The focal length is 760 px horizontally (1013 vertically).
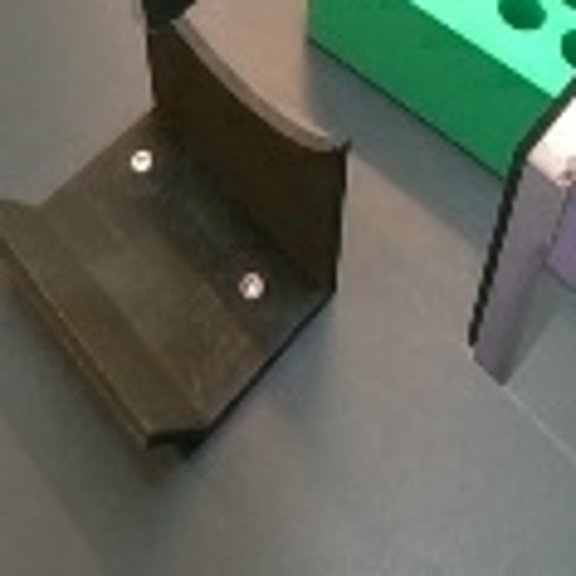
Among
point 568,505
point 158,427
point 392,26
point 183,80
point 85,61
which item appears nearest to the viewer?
point 158,427

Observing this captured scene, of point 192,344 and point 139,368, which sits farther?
point 192,344

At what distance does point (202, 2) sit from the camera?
1.400ft

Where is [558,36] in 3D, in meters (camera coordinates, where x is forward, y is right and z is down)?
(0.346, 0.124, -0.086)

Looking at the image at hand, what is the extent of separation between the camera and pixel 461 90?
0.363m

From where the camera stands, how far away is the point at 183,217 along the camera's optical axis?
1.156ft

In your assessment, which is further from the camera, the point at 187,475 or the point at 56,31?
the point at 56,31

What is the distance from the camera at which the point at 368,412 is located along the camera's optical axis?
1.045 ft

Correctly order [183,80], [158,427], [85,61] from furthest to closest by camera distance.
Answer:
[85,61] > [183,80] > [158,427]

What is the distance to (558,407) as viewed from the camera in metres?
0.321

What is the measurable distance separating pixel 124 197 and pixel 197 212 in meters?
0.035

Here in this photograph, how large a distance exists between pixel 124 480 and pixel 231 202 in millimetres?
109

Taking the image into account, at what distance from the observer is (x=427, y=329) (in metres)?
0.336

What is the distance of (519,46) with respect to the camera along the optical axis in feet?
1.125

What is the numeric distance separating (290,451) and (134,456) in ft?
0.208

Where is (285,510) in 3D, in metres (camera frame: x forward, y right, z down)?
(0.300, -0.001, 0.066)

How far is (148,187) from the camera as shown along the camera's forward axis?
1.178 ft

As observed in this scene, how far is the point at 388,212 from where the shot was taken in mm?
364

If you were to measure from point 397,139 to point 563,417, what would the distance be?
0.433 feet

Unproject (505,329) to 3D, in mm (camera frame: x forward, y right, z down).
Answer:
(128, 37, 5)

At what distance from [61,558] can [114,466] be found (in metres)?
0.033

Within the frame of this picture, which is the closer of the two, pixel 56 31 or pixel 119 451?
pixel 119 451
